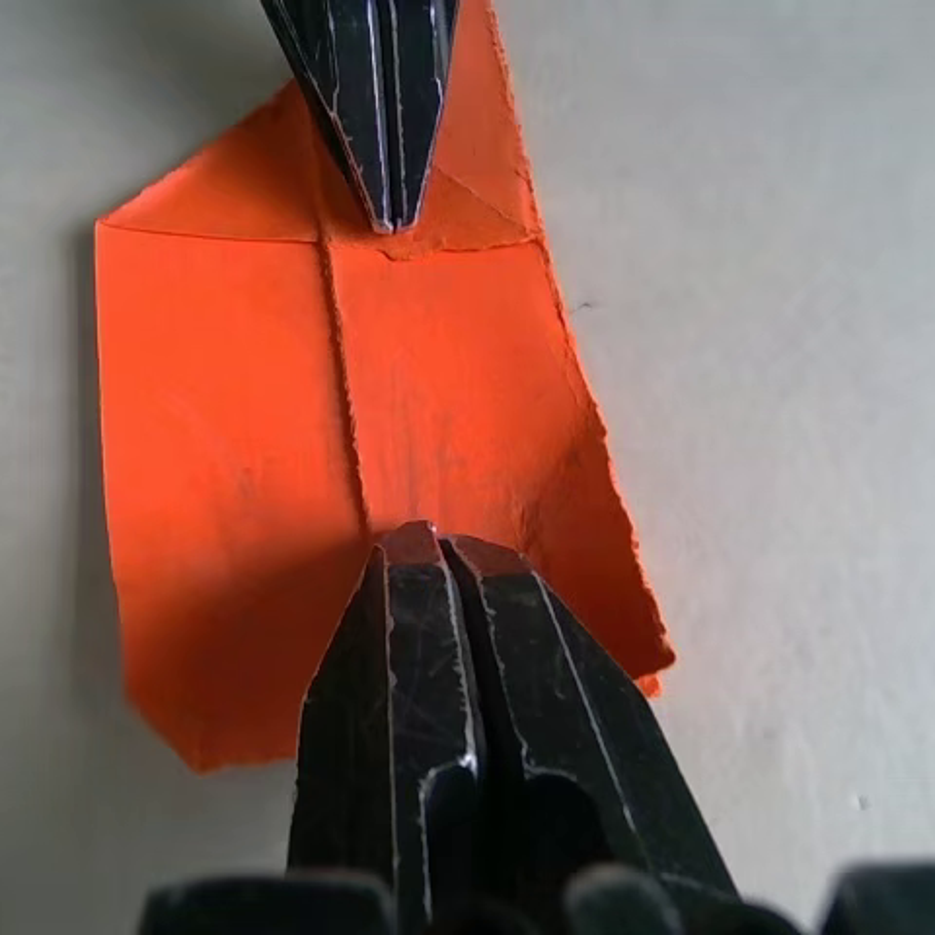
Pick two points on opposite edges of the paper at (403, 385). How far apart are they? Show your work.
Physical span: about 7.4 cm
Edge pixels: (105, 469), (572, 338)
Span in pixels = sqrt((572 - 105)^2 + (469 - 338)^2) = 485 px
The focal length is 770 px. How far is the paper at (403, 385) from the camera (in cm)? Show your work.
Distance from the camera = focal length * physical span / span in pixels = 770 * 7.4 / 485 = 11.7 cm
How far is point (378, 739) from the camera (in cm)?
6.0
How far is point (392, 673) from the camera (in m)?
0.07
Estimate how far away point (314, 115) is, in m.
0.12
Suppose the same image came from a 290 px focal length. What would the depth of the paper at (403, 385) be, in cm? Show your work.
Distance from the camera = focal length * physical span / span in pixels = 290 * 7.4 / 485 = 4.4 cm
